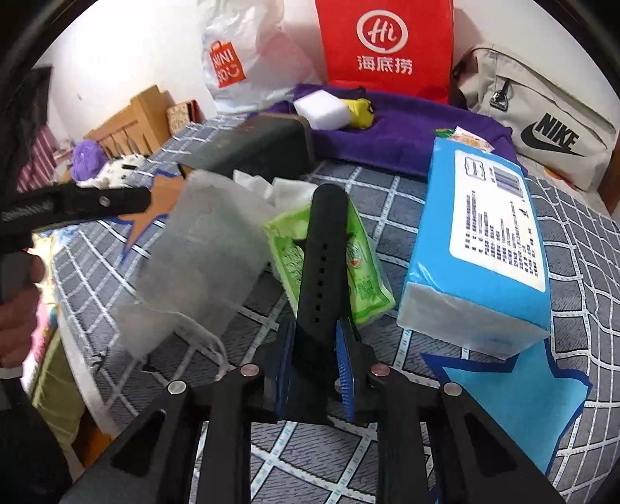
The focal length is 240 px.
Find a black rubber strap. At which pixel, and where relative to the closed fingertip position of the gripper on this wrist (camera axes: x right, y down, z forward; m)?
[322, 256], offset (0.002, -0.040, -0.008)

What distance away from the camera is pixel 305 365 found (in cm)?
11.0

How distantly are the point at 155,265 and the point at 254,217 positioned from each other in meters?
0.079

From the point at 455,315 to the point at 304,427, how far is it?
0.101 m

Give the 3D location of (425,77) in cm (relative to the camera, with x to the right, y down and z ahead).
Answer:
(18.1, -30.6, 27.0)

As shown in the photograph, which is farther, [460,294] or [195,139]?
[195,139]

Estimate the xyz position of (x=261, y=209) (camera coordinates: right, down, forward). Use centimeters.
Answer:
(-3.7, -3.7, 15.9)

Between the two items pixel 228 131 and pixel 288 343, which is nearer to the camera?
pixel 288 343

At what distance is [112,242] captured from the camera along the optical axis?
23.3cm

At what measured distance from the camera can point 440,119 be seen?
29.8 cm

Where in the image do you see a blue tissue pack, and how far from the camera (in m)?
(492, 248), 0.098 m

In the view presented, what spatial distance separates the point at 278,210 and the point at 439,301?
0.116 metres

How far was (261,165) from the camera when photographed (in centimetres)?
19.6

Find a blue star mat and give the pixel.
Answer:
(515,396)

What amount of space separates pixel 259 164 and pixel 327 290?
0.453 ft

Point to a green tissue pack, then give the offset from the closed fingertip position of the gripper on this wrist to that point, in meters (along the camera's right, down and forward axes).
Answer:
(364, 279), offset (0.026, -0.028, -0.002)

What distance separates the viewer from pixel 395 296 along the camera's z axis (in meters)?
0.152

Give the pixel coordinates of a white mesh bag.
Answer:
(202, 256)

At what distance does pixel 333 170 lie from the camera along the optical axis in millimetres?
242

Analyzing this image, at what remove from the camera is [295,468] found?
9.7 cm

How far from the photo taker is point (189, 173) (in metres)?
0.187

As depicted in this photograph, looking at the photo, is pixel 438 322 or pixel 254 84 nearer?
pixel 438 322
